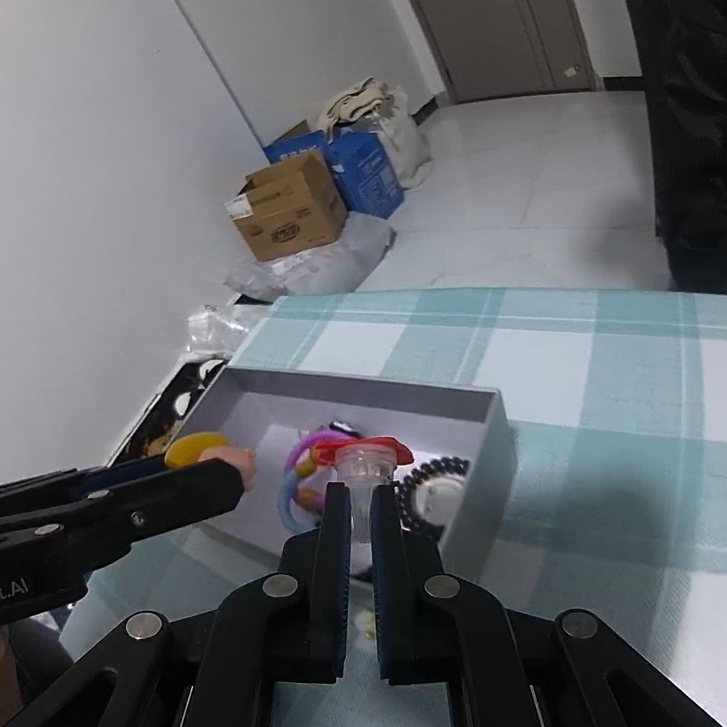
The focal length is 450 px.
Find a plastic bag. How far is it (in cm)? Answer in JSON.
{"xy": [335, 267], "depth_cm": 111.9}
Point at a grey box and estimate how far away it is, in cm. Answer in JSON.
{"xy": [263, 411], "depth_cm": 30.7}
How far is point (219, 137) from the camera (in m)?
1.13
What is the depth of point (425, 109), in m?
2.09
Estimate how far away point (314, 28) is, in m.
1.34
